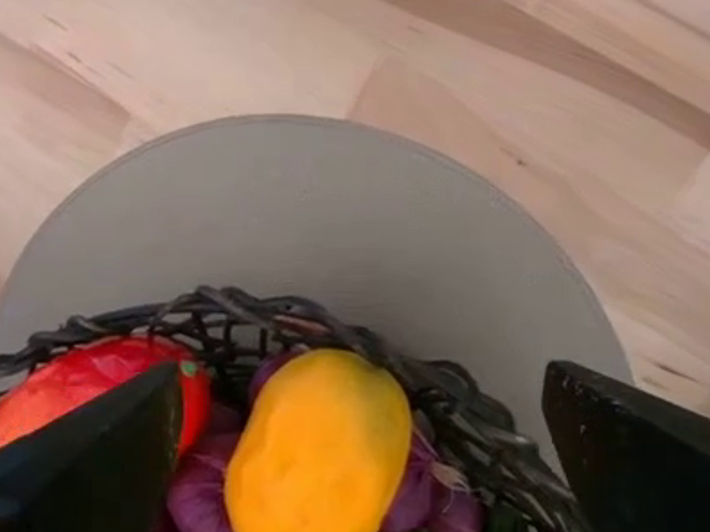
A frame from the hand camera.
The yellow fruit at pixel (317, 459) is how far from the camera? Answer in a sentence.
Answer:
From the viewpoint of this photo, the yellow fruit at pixel (317, 459) is 17.6 centimetres away.
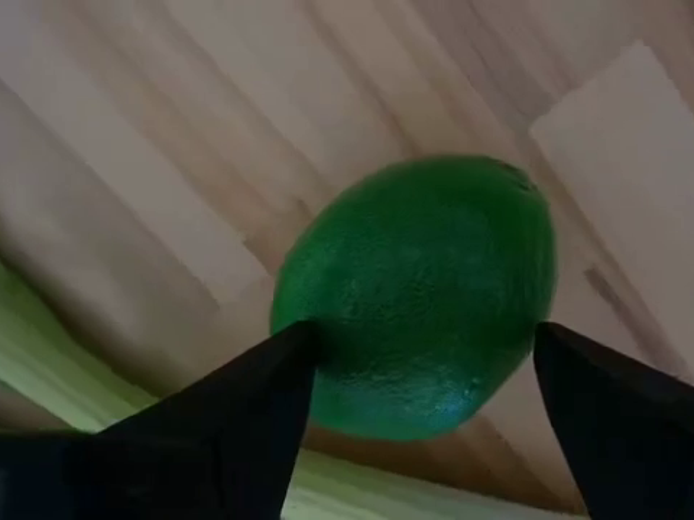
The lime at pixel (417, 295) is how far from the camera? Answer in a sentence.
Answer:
From the viewpoint of this photo, the lime at pixel (417, 295) is 9.8 centimetres away.
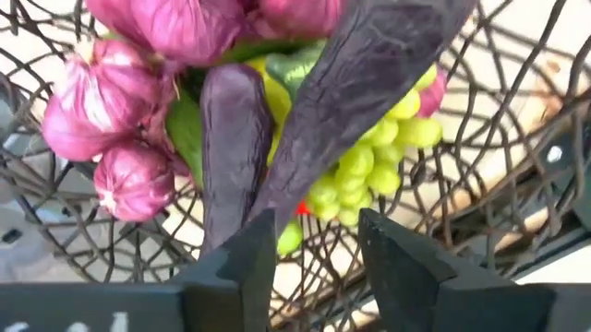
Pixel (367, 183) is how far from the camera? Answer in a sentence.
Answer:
From the viewpoint of this photo, pixel (367, 183) is 18.1 centimetres away.
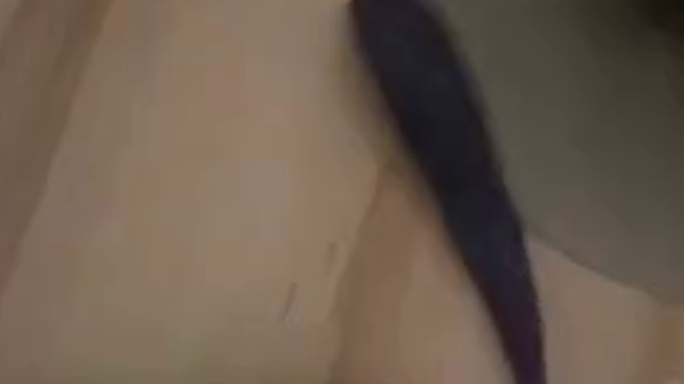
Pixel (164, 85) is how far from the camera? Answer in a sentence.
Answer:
From the viewpoint of this photo, pixel (164, 85) is 32.3 centimetres away.
